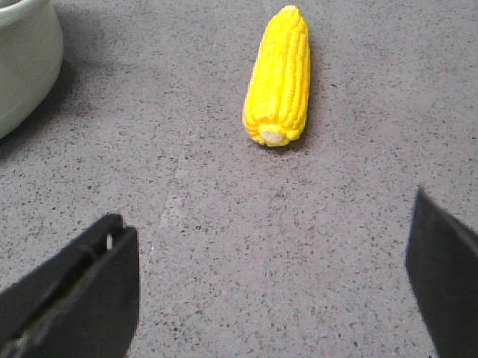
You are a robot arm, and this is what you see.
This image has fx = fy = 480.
true width of the yellow corn - 5 centimetres.
